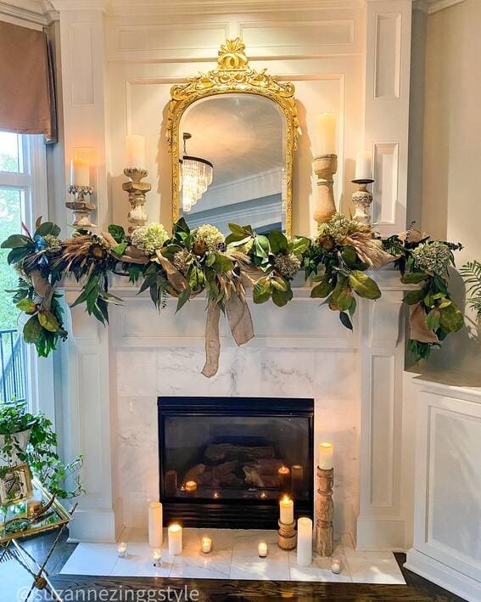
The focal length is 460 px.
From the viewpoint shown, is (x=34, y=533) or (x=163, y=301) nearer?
(x=34, y=533)

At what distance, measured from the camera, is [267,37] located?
7.63ft

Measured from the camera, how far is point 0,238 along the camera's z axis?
8.34ft

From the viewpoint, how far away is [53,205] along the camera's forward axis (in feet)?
8.36

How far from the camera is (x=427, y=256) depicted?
203 cm

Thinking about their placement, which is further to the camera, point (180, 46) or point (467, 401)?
point (180, 46)

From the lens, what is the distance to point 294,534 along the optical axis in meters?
2.37

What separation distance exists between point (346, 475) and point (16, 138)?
2533 millimetres

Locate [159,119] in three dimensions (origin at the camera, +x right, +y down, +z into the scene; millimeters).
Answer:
(-417, -939, 2404)

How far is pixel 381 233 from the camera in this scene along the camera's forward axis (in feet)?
7.50

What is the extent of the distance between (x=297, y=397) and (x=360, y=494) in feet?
1.88

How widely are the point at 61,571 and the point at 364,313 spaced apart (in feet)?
6.21

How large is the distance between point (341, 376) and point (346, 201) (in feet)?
2.93

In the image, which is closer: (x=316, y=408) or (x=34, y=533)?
(x=34, y=533)

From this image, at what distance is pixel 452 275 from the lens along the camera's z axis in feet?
7.69

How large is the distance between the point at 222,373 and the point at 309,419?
1.69 feet

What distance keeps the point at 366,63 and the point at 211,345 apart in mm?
1541

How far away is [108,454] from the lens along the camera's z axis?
2.42 m

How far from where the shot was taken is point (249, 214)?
2361mm

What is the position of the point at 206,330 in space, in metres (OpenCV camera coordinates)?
(-0.16, 0.14, 2.13)

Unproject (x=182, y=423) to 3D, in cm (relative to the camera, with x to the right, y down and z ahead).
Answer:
(-31, 66, 252)
